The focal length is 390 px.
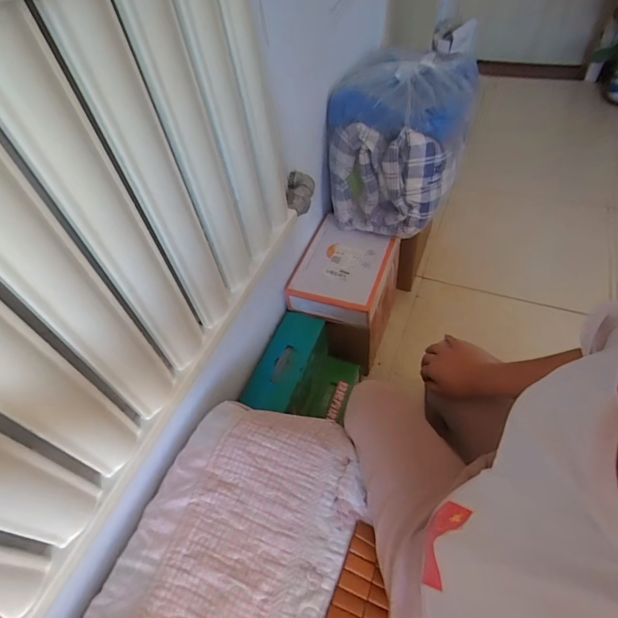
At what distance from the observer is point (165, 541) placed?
597mm

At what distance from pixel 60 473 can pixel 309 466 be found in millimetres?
356

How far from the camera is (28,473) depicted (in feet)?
1.318

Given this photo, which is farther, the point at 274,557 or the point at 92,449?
the point at 274,557

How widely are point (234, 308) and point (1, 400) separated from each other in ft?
1.254

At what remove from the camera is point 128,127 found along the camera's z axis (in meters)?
0.423

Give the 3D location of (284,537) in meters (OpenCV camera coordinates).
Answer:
(-0.036, 0.341, 0.587)

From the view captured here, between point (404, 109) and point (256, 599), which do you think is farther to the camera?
point (404, 109)

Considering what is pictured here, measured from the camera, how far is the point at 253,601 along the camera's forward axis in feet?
1.767

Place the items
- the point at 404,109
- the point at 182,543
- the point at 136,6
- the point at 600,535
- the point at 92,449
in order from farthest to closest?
the point at 404,109
the point at 182,543
the point at 92,449
the point at 136,6
the point at 600,535

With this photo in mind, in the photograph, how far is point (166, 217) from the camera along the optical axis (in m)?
0.515

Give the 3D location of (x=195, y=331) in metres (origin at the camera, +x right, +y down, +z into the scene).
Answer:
(-0.180, 0.035, 0.623)

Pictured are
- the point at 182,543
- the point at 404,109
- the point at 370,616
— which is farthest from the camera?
the point at 404,109

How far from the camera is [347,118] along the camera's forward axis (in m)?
0.967

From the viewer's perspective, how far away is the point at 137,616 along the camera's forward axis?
53.3 centimetres

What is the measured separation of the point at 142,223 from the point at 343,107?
2.280 ft

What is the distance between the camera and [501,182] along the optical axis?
1940 mm

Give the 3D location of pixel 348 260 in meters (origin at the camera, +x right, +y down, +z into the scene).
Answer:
(0.106, -0.131, 1.064)

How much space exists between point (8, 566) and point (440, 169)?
103.7 cm

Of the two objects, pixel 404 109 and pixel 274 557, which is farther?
pixel 404 109

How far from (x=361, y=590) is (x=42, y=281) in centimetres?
55.9

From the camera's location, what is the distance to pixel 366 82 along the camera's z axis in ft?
3.305

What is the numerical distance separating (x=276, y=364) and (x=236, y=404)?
0.643 feet
